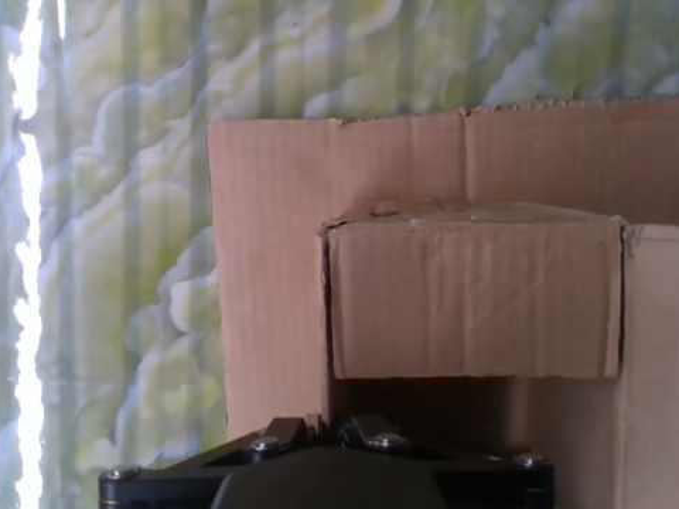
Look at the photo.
What's the range from the camera to the spot at column 81, row 457, in millimetres?
=> 413
How far is the spot at column 244, row 180 from me, looking through this camera, in millimetres?
=> 373
Find the distance between the spot at column 500, row 204 and the spot at column 181, row 91. I need it in millimetres.
=> 199
In this picture, how far from the camera is the spot at column 500, row 204, in millimetres?
=> 374
